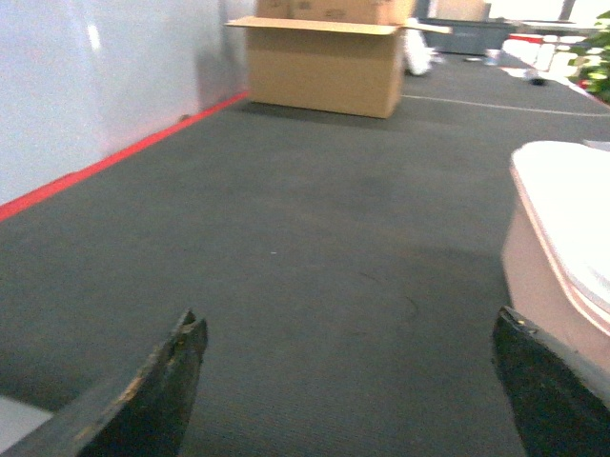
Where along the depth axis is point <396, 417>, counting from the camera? approximately 34.1 centimeters
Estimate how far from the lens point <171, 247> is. approximately 55.1 centimeters
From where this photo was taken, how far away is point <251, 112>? approximately 116.8 centimeters
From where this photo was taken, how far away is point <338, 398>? approximately 35.5 centimeters
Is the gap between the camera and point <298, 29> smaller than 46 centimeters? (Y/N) N
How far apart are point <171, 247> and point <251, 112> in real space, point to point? approximately 73.2 centimeters
